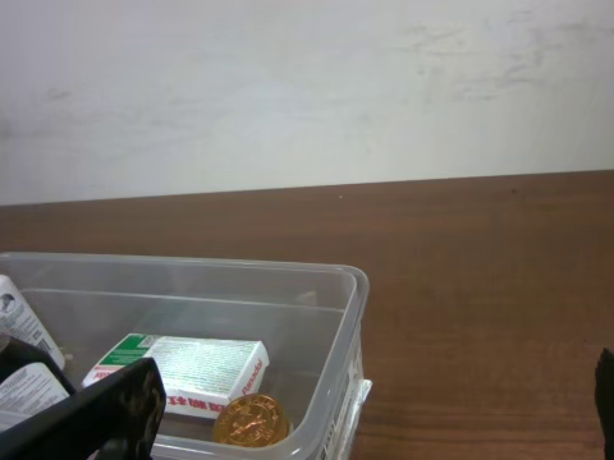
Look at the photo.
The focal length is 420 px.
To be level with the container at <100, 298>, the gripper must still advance 21 cm.
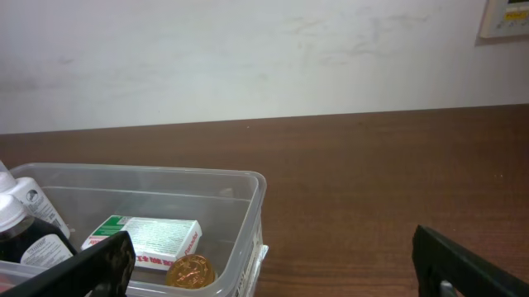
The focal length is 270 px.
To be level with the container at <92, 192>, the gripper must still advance 21 cm.
